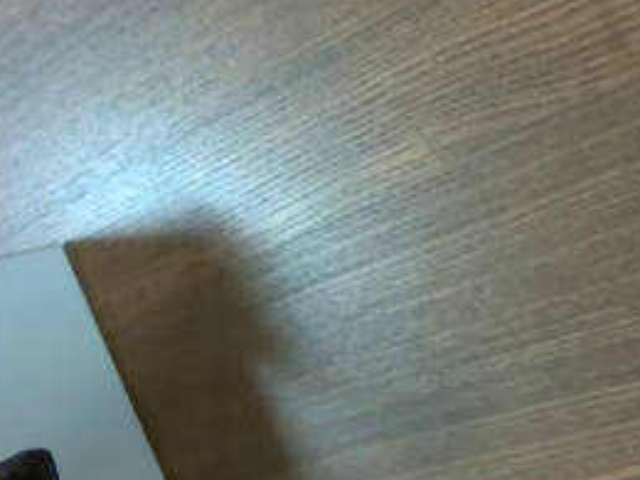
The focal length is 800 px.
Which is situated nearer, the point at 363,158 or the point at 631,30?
the point at 631,30

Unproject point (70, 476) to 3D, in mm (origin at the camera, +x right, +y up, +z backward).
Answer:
(-89, -86, -316)

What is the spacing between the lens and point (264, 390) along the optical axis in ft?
1.062

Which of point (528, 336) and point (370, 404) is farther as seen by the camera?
point (370, 404)

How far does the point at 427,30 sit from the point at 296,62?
2.04 inches

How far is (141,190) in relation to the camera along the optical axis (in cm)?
33.7

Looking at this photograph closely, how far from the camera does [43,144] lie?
0.358 metres

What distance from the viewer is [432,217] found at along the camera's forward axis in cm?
27.9

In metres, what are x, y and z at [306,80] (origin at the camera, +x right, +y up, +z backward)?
(-0.004, 0.058, -0.294)

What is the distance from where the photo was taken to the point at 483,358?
0.910ft

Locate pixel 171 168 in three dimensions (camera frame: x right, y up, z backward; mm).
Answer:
(-57, 28, -329)

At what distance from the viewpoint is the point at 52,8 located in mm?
345

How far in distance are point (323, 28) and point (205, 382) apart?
0.487 ft

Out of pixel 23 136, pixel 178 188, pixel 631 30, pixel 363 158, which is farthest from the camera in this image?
pixel 23 136

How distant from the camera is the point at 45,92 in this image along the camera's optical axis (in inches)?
13.92

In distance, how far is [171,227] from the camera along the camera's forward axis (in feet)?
1.091

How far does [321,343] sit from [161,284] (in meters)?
0.074

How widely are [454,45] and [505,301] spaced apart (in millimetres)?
89

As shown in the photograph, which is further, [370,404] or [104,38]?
[104,38]

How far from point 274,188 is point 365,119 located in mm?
46

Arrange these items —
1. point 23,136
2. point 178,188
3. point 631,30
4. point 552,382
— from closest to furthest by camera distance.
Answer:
point 631,30 → point 552,382 → point 178,188 → point 23,136

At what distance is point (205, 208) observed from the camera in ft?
1.061
